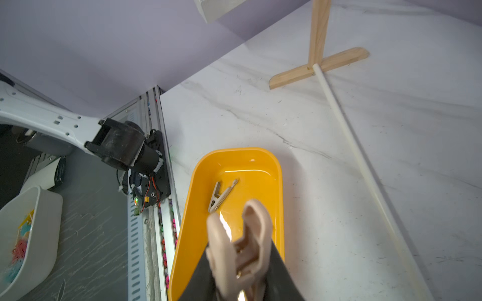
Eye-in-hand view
end effector to the yellow tray at pixel x=234, y=150 axial:
0.215 metres.
Up/down to aim the jaws at the beige clothespin at pixel x=242, y=240 (camera frame):
Up.
the yellow tray at pixel x=234, y=150 lateral offset from jaws:
Left by 0.010 metres.
the beige clothespin at pixel x=242, y=240 left/right from fingers:
Right by 0.002 metres.
